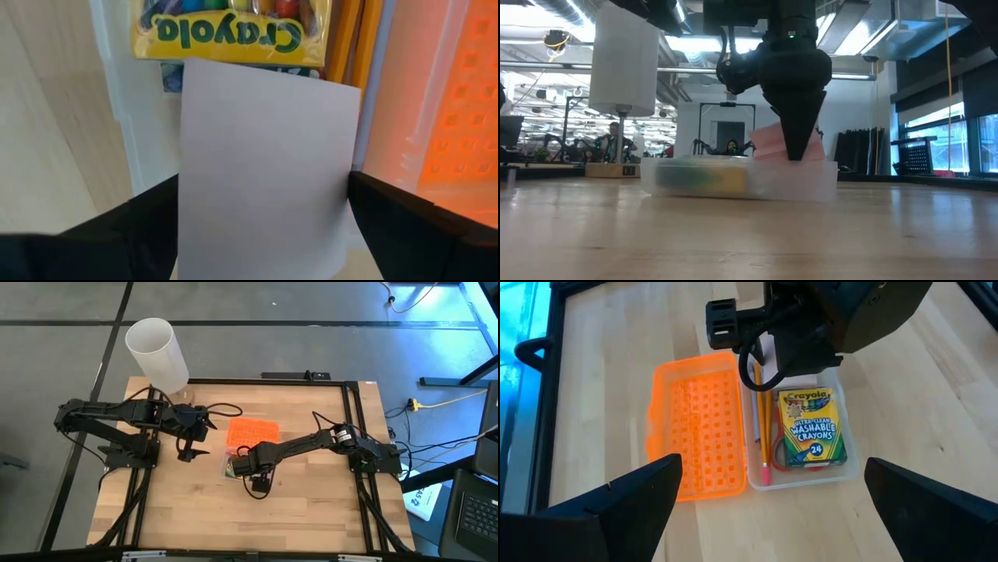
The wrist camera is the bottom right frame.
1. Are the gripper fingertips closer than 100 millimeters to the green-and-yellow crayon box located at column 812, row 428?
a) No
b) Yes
a
